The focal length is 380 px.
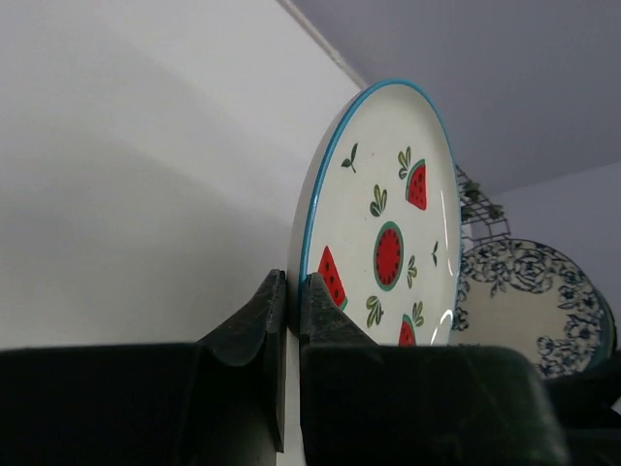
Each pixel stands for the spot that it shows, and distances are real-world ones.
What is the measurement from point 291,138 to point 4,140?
0.851 feet

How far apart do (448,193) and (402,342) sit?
0.361ft

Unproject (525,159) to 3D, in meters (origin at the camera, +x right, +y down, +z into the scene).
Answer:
(0.444, -0.165, 0.789)

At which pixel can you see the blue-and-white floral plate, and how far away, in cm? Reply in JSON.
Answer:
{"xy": [529, 301], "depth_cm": 48.7}

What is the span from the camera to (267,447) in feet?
0.280

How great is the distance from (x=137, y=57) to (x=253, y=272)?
0.636 ft

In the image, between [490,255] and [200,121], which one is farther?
[490,255]

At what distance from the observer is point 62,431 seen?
1.19 inches

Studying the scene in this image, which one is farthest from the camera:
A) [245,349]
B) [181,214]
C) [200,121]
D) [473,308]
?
[473,308]

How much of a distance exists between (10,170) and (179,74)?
0.159m

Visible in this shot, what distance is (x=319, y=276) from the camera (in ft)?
0.456

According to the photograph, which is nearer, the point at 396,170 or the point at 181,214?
the point at 396,170

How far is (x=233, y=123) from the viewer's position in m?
0.354

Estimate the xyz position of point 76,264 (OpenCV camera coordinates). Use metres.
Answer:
(-0.142, 0.016, 0.225)

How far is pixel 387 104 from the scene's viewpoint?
19.3 cm

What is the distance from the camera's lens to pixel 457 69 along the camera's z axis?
0.597 metres

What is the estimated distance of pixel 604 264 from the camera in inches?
28.81

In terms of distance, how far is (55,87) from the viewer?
0.786 ft
